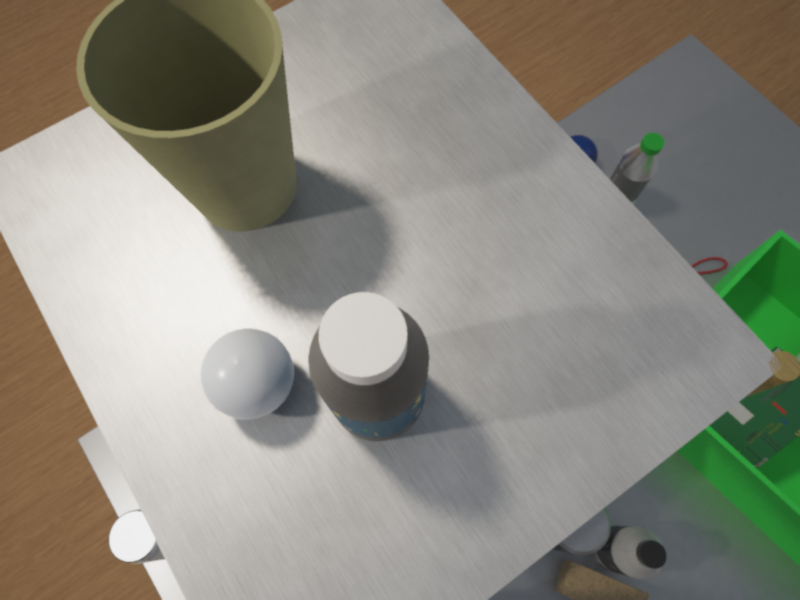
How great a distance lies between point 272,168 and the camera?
0.937 ft

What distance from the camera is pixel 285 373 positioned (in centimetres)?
27.3

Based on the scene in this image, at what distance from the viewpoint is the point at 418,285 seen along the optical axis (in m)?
0.319

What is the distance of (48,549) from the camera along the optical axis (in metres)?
1.612

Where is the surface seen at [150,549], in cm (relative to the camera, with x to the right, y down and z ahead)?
(-28.7, 28.7, 68.5)

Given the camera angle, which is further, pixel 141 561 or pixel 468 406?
pixel 141 561

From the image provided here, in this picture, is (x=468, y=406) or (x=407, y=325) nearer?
(x=407, y=325)

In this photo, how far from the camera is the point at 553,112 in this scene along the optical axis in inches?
81.81

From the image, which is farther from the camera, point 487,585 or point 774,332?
point 774,332

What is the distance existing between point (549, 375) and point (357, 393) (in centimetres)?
12.5

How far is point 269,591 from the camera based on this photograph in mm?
269

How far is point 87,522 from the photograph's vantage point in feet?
5.362

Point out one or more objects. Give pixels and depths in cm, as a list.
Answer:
- box (593, 585): 75.6 cm

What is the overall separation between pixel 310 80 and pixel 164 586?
72.4 cm

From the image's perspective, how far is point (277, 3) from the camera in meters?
2.268

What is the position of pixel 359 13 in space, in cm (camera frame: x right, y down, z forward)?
(-2.6, -18.5, 38.4)

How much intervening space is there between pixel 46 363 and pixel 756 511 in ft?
6.019

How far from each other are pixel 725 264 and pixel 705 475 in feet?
1.093
